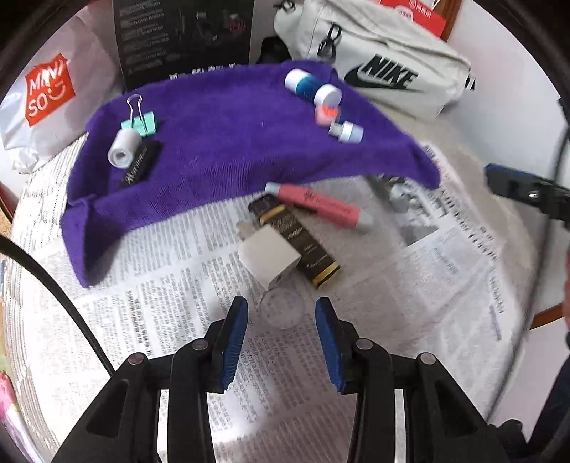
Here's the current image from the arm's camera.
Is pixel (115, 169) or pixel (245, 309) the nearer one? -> pixel (245, 309)
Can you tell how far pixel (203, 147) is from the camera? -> around 18.4 cm
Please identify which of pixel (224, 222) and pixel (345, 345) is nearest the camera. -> pixel (345, 345)
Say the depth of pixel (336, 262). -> around 14.5 cm
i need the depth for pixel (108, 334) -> around 10.9 cm
